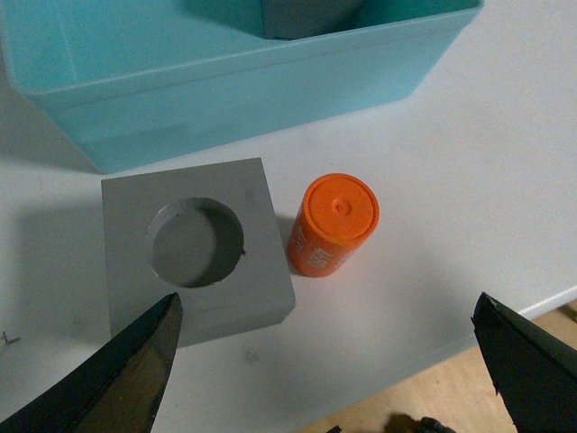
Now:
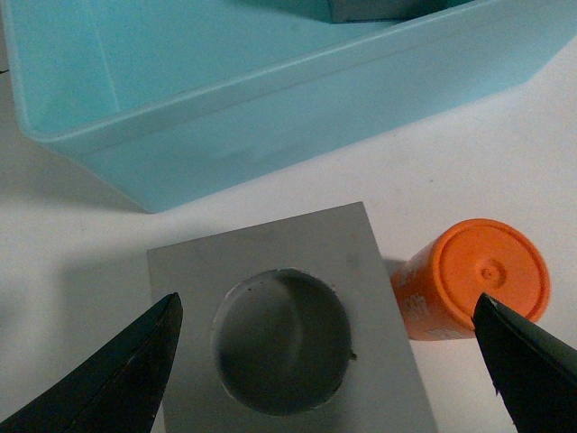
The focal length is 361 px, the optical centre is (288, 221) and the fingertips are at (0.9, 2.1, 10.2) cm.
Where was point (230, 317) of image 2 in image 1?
[162, 232]
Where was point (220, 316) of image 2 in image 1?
[153, 226]
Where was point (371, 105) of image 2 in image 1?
[284, 99]
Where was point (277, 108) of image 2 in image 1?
[208, 92]
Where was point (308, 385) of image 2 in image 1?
[213, 273]
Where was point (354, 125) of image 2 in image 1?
[272, 115]
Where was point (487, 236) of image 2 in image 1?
[342, 185]
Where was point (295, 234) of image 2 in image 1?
[212, 175]
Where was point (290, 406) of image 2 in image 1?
[199, 283]
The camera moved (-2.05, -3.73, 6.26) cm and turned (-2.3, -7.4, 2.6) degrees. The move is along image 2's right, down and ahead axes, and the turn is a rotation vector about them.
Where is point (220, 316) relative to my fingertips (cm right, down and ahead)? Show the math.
Same point in image 1: (153, 226)
Lens distortion: small
With the camera's turn undone = (153, 226) rotated by (2.3, 7.4, -2.6) degrees = (204, 216)
Shift in y = 216 - 316 = -100 px
Pixels from centre = 216 - 221 = -5 px
Depth = (focal length × move down - pixels from centre × move ahead) / shift = (361 × (-3.73) - (-5) × 6.26) / (-100) = (-1346.53 - (-31.3)) / (-100) = -1315.23 / (-100) = 13.2 cm
Right of the camera = (x - centre x) × depth / focal length = (220 - 288) × 13.2 / 361 = -2.5 cm
Down from the camera = (y - centre y) × depth / focal length = (316 - 221) × 13.2 / 361 = 3.5 cm
Offset = (right, down, depth) - fingertips = (-2.5, 3.5, 13.2) - (0.9, 2.1, 10.2) = (-3.4, 1.4, 3.0) cm
Between the fingers? no
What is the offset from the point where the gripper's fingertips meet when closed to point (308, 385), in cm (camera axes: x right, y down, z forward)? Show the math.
Same point in image 1: (213, 273)
Lens distortion: small
With the camera's turn undone = (213, 273) rotated by (2.3, 7.4, -2.6) degrees = (263, 260)
Shift in y = 260 - 385 = -125 px
Pixels from centre = 260 - 221 = 39 px
Depth = (focal length × move down - pixels from centre × move ahead) / shift = (361 × (-3.73) - 39 × 6.26) / (-125) = (-1346.53 - 244.14) / (-125) = -1590.67 / (-125) = 12.7 cm
Right of the camera = (x - centre x) × depth / focal length = (308 - 288) × 12.7 / 361 = 0.7 cm
Down from the camera = (y - centre y) × depth / focal length = (385 - 221) × 12.7 / 361 = 5.8 cm
Offset = (right, down, depth) - fingertips = (0.7, 5.8, 12.7) - (0.9, 2.1, 10.2) = (-0.2, 3.7, 2.5) cm
Between the fingers? no
